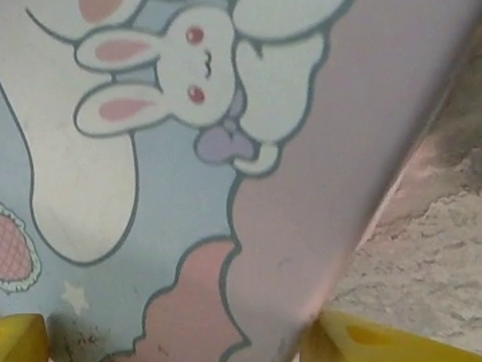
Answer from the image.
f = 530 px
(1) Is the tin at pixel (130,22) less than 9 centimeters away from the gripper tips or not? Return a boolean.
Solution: true
